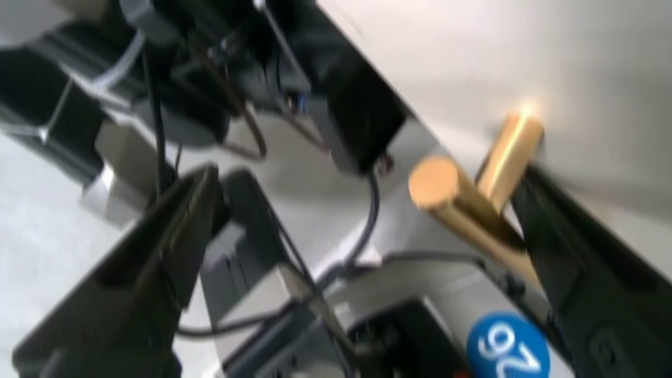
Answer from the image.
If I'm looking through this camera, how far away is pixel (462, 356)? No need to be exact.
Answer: 0.51 meters
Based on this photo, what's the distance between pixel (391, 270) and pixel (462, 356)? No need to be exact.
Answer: 0.17 meters
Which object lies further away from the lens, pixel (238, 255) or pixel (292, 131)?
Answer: pixel (292, 131)
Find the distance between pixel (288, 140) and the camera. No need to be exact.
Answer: 0.71 meters
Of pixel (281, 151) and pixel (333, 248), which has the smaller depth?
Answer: pixel (281, 151)
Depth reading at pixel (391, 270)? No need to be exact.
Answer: 0.63 meters
